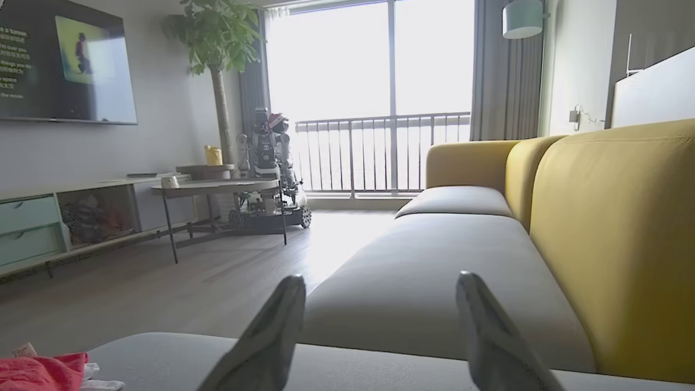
Hey, which is nearer the camera, pixel 603,237 or the yellow backrest at 687,238?
the yellow backrest at 687,238

Which has the larger depth value, pixel 526,46 or pixel 67,5?
pixel 526,46

What's the camera's distance to pixel 334,169?
~3.84 metres

Which is the closer of the two, pixel 63,105 or pixel 669,46?
pixel 669,46

Find out if pixel 496,17 is farther than 6 metres from the camera
(yes/no)
no

Roughly how far is the yellow backrest at 687,238 from pixel 526,46 in the actual scene?
~3.04 metres

